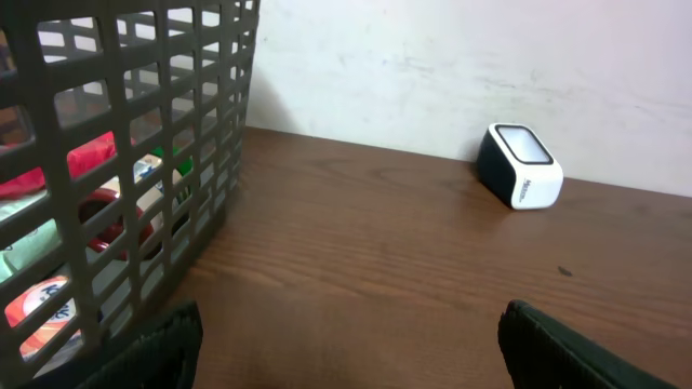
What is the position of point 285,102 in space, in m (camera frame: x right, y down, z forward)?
(-0.105, -0.156, 0.588)

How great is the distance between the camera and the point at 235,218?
386 mm

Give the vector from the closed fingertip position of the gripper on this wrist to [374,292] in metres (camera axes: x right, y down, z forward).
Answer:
(0.025, 0.057, 0.233)

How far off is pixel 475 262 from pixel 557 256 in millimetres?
117

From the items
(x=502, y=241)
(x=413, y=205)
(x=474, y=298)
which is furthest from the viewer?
(x=413, y=205)

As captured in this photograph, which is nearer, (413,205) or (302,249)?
(302,249)

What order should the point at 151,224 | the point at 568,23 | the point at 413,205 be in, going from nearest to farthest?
1. the point at 151,224
2. the point at 413,205
3. the point at 568,23

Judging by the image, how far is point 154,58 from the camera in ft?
0.540

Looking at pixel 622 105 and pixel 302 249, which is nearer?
pixel 302 249

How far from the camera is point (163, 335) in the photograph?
3.20 inches

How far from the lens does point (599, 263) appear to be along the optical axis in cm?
42.6

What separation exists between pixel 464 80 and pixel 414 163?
0.152 m

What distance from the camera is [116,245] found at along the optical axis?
17.9cm

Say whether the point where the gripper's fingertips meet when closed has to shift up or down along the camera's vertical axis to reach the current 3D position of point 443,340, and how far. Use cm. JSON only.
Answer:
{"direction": "down", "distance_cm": 8.9}

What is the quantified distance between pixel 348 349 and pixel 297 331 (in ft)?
0.140

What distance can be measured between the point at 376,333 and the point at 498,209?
0.299m

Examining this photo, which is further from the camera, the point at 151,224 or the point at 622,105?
the point at 622,105

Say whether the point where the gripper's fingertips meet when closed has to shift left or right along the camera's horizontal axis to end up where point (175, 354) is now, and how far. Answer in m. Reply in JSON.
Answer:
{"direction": "left", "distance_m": 0.042}

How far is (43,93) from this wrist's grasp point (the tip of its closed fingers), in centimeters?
11.8

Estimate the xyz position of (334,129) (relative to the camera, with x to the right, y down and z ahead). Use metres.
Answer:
(-0.025, -0.114, 0.611)

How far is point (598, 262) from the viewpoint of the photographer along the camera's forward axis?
16.77 inches

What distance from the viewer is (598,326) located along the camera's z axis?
335 millimetres

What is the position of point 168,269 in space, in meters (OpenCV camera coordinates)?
(-0.138, 0.057, 0.267)

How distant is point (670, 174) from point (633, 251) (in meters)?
0.287

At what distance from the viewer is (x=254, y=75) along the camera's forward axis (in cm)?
56.7

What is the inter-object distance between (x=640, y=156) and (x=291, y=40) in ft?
2.063

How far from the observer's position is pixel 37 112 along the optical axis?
110mm
